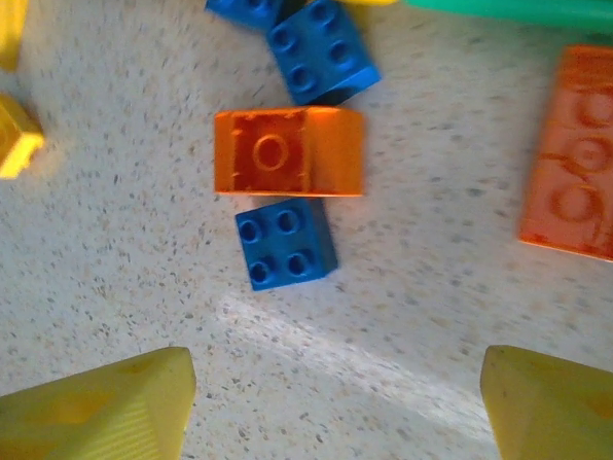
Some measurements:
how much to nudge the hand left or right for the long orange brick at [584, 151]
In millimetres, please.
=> 81mm right
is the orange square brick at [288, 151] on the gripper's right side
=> No
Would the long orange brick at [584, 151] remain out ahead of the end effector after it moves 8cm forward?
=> No
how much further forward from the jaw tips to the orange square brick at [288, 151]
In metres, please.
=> 0.07m
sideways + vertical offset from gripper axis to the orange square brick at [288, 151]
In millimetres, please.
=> 17mm left / 28mm up
